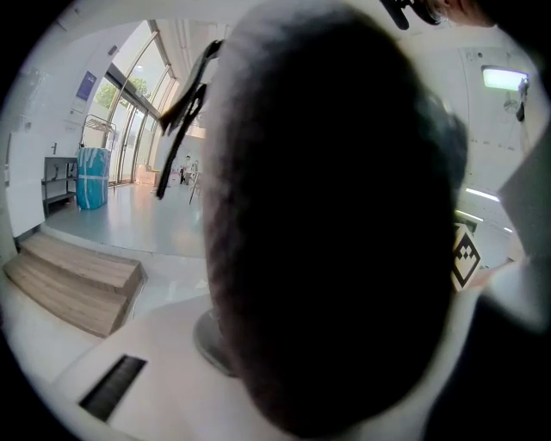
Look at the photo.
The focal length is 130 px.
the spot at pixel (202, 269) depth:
107.4 centimeters
